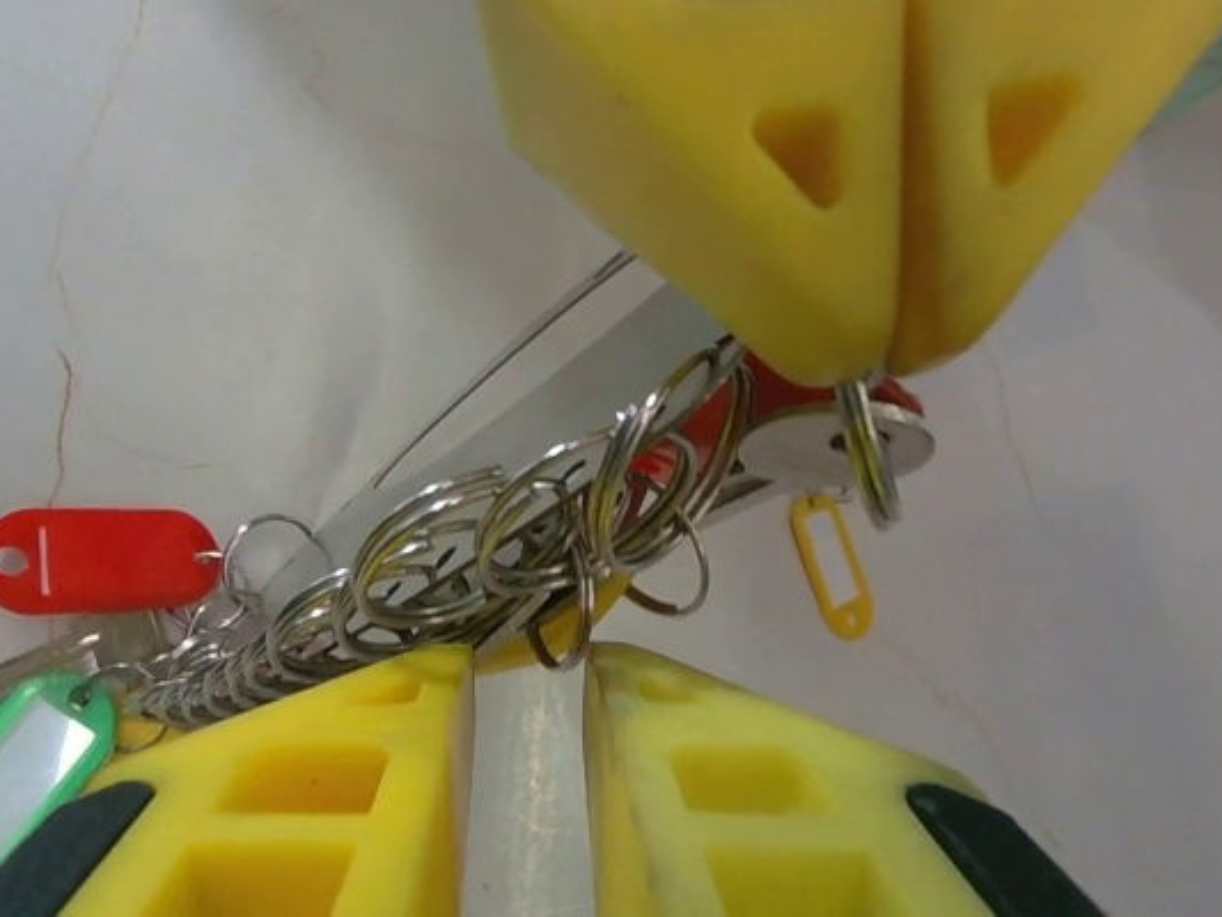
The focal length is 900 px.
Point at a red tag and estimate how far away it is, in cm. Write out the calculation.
Location: (47, 560)
Edges: (97, 510), (97, 610)
Size in the image = 610 - 510 = 100 px
Physical size ~ 2.0 cm
Distance from the camera = focal length * physical size / size in the image = 900 * 2.0 / 100 = 18.0 cm
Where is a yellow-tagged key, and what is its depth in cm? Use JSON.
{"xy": [821, 533], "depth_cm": 29.6}
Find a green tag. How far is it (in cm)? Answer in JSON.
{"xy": [42, 746], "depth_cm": 17.5}
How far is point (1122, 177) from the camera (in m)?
0.522
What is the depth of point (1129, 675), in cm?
35.4
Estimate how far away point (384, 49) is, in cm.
28.2
